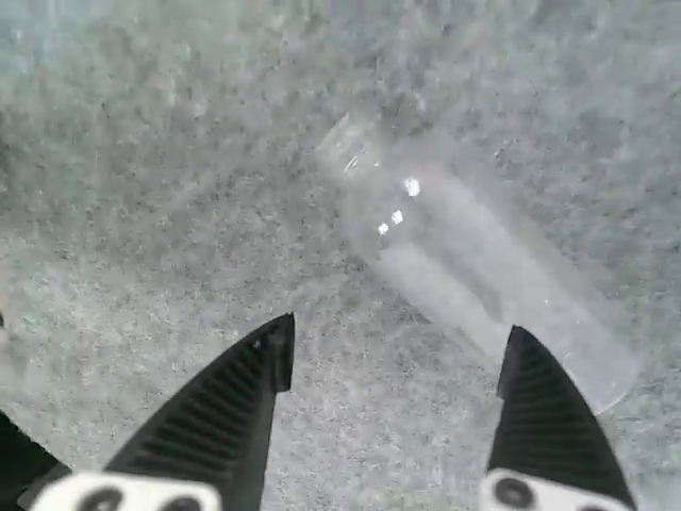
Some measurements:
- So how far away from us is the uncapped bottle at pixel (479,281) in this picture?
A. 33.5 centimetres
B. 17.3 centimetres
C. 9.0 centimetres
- B
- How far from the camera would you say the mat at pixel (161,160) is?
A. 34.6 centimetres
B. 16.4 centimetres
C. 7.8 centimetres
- B
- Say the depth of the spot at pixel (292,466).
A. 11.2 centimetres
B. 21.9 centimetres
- B
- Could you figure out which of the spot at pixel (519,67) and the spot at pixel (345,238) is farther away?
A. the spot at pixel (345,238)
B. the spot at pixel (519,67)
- A
